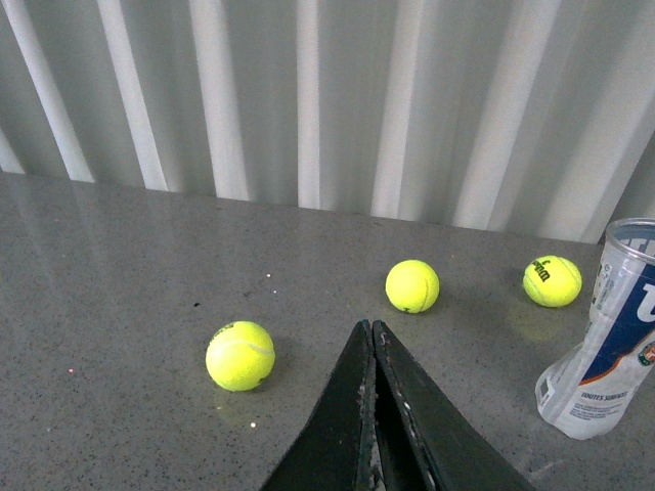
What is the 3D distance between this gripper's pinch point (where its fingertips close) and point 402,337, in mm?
404

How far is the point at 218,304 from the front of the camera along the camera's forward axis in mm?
525

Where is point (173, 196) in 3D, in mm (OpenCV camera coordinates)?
(-294, -105, 781)

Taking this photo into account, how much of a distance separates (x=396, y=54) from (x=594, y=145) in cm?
33.1

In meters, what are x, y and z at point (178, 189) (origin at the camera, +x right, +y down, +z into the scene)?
(-0.287, -0.120, 0.790)

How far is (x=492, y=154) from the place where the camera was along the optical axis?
2.087ft

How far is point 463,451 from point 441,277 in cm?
55.1

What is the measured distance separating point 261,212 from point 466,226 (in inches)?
14.39

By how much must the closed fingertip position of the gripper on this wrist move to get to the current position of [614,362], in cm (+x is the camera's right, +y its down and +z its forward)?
(22.5, 6.9, 22.8)

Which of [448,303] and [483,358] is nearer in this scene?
[483,358]

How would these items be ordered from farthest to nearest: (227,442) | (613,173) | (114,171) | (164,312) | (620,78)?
(114,171), (613,173), (620,78), (164,312), (227,442)

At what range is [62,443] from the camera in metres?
0.36

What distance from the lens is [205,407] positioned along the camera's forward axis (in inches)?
15.64

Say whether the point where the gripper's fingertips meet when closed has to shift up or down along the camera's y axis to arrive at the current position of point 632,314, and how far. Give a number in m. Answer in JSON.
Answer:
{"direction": "down", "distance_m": 0.026}

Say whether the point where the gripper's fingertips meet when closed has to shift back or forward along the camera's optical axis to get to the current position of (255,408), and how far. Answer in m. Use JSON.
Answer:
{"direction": "forward", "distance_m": 0.296}

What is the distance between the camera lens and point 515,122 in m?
0.60

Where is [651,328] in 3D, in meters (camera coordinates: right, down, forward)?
(0.245, 0.058, 0.305)

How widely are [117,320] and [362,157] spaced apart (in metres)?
0.44

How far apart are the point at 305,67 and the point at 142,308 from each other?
0.41 m

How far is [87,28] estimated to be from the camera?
633 mm

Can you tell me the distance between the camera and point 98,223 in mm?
684

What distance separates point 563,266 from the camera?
1.722 feet

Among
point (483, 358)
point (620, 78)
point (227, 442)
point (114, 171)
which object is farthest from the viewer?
point (114, 171)

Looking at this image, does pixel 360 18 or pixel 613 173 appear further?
pixel 613 173

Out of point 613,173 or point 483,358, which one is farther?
point 613,173

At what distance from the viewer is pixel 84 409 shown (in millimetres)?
390

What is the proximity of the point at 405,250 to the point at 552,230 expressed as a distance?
0.894 ft
